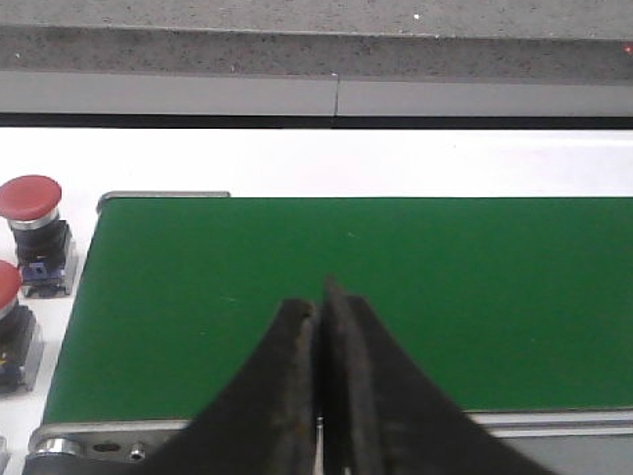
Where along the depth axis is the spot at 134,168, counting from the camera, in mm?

529 mm

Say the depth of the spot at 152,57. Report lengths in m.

0.521 m

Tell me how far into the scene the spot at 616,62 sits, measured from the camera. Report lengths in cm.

54.6 cm

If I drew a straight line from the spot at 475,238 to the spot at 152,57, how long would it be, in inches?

11.7 in

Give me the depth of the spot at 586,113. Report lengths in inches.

23.5 in

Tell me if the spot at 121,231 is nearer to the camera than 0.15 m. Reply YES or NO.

NO

